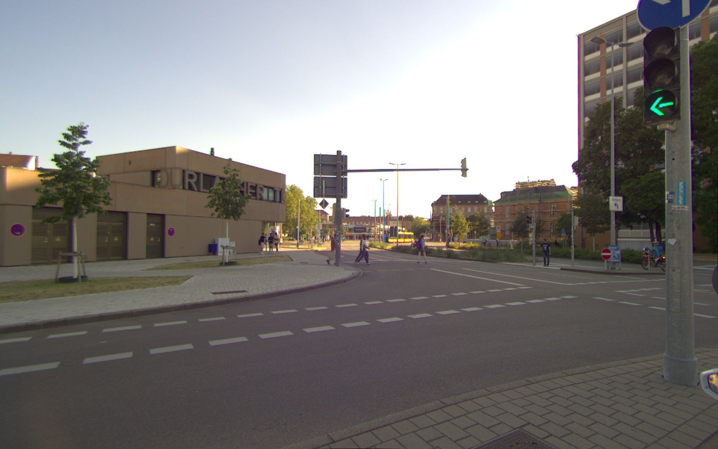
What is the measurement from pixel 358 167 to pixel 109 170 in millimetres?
20835

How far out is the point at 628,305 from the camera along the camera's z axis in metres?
7.93

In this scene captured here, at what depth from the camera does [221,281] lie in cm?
1200

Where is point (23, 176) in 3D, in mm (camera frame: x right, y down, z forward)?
(-16511, -2369, 17979)

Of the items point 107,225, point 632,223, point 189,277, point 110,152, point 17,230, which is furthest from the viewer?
point 632,223

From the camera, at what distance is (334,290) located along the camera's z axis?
10098 millimetres

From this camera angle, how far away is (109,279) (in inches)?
520

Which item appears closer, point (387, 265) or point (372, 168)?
point (387, 265)

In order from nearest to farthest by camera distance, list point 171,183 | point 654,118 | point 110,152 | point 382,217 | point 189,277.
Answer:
point 654,118
point 189,277
point 171,183
point 110,152
point 382,217

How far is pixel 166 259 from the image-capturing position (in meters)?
21.6

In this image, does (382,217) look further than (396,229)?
Yes

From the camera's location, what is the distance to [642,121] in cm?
346

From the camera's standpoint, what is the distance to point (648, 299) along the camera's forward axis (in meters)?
8.66

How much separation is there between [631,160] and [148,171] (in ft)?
138

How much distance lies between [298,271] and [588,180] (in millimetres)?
33533

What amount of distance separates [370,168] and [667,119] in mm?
17844

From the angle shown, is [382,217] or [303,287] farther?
[382,217]

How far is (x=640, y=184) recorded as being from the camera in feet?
110

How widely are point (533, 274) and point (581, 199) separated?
86.9 feet

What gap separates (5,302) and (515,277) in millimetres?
14308

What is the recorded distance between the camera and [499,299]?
856 centimetres

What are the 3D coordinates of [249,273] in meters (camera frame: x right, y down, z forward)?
(-4.40, 1.74, 14.51)

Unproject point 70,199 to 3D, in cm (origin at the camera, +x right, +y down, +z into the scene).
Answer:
(-1098, -100, 1386)
